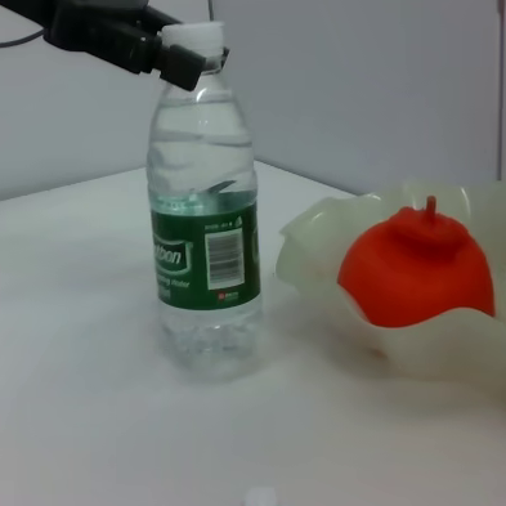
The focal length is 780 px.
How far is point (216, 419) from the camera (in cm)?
40.0
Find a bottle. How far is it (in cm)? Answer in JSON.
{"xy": [200, 153], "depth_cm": 40.7}
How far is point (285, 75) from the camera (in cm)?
76.0
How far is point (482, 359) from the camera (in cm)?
37.2
